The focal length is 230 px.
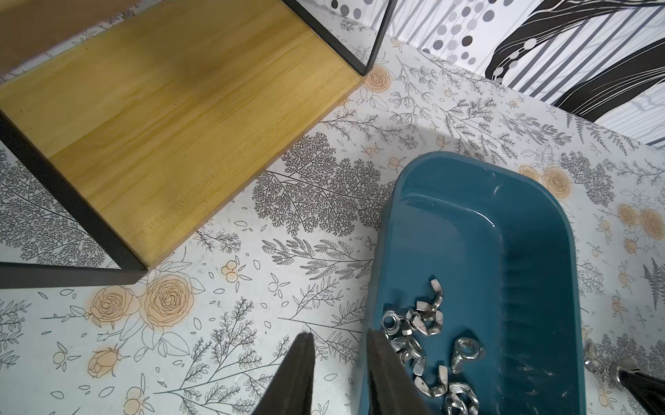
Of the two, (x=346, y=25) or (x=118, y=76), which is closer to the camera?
(x=118, y=76)

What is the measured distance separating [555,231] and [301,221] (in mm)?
229

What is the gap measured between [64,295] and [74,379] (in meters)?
0.058

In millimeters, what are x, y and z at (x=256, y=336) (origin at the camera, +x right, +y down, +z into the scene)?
(-66, 102, 197)

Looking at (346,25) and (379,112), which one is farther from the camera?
(346,25)

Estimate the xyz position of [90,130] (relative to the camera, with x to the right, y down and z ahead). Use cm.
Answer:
(-21.2, -6.3, 20.1)

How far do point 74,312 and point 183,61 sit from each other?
223mm

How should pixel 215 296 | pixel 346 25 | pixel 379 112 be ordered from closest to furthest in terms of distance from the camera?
1. pixel 215 296
2. pixel 379 112
3. pixel 346 25

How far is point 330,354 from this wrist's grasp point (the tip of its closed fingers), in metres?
0.128

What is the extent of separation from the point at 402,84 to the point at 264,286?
0.264 metres

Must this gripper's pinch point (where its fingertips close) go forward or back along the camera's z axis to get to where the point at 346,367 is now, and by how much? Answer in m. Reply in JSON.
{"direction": "forward", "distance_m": 0.108}

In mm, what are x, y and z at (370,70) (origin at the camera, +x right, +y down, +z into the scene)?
(44, -156, 281)

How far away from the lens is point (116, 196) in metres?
0.193

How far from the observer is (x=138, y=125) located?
0.209 metres

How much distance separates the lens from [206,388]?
183mm

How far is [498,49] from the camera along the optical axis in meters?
0.299

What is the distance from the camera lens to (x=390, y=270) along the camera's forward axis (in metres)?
0.226

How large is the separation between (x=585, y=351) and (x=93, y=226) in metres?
0.474

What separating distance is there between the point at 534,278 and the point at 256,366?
26.2 centimetres

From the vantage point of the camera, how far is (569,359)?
0.183 metres

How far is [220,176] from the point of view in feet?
0.694

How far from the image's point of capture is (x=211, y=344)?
190 millimetres

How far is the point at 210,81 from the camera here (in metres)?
0.230

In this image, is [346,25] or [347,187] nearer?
[347,187]

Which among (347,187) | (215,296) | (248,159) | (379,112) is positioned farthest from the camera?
(379,112)

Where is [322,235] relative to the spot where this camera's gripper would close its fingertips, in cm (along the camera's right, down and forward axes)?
(-1.2, -2.6, 13.1)

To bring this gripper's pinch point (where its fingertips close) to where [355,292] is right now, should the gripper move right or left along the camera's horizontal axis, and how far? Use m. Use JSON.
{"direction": "right", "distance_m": 0.020}
